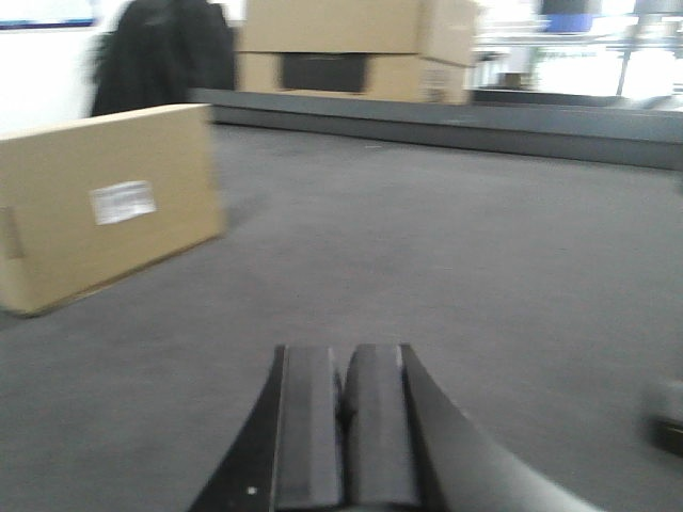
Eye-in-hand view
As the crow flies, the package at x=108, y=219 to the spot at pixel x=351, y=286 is 0.232 m.
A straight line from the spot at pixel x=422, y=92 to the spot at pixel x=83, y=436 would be 1.078 m long.
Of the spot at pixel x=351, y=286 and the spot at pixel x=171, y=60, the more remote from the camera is the spot at pixel x=171, y=60.
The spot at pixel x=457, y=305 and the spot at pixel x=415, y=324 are 0.050 m apart.
